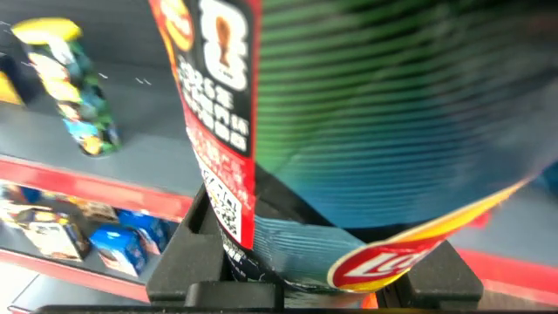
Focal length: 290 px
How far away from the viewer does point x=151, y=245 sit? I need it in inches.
Its depth is about 29.0 inches.

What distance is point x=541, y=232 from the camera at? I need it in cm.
Depth: 39.1 centimetres.

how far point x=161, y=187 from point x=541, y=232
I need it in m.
Roughly 0.550 metres in a straight line.

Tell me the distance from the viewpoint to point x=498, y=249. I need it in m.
Approximately 0.371 metres.

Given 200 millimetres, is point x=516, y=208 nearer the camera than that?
No

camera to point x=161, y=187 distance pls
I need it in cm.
44.3 centimetres or so.

